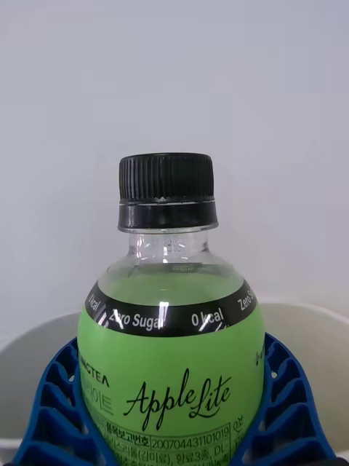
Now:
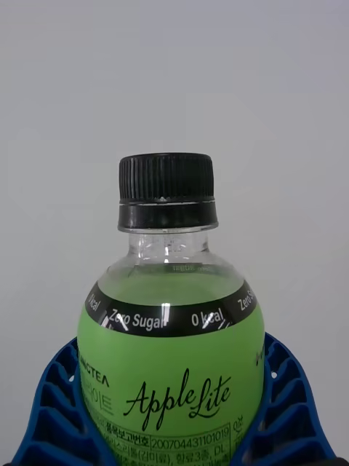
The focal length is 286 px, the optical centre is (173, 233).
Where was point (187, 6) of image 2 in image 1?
out of view
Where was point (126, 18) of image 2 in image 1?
out of view
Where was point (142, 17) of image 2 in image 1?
out of view
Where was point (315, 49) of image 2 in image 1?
out of view
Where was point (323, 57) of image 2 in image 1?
out of view
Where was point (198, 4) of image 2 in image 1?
out of view
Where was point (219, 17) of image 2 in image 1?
out of view
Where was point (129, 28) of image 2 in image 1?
out of view
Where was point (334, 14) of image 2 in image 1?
out of view
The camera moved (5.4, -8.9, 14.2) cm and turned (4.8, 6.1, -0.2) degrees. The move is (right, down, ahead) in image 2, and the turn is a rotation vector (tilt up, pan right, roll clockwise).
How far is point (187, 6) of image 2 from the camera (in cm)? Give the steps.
Same point in image 1: out of view, so can't triangulate
Estimated depth ≈ 27.1 cm
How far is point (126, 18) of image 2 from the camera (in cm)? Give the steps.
Same point in image 1: out of view, so can't triangulate
Estimated depth ≈ 27.1 cm
